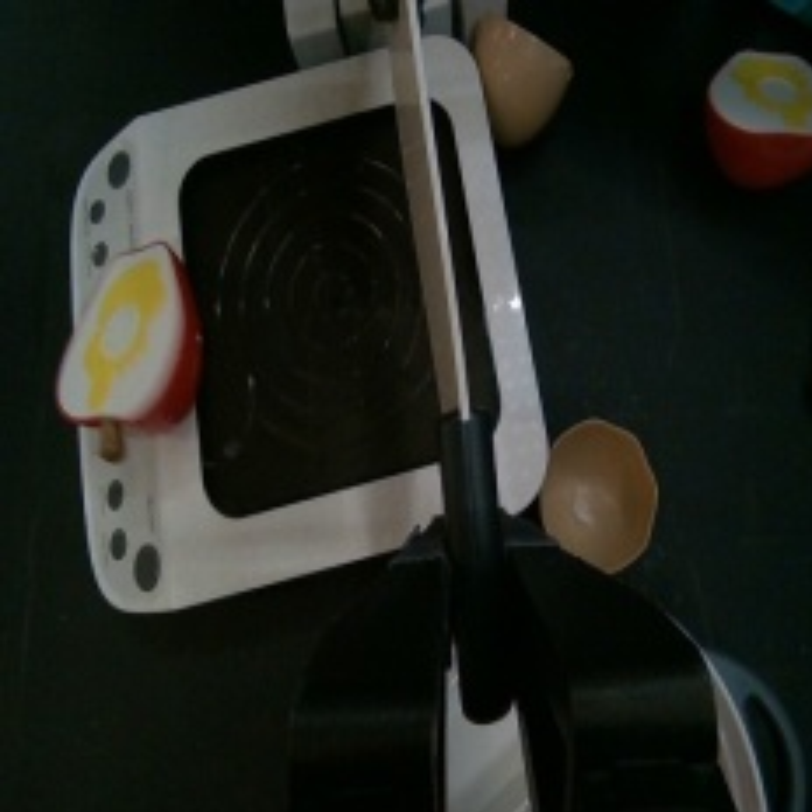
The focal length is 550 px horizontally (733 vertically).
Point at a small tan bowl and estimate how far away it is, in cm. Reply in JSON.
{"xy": [600, 491], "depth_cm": 20.3}
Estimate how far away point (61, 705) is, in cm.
21.3
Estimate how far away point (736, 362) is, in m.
0.23
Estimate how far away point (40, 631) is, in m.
0.22
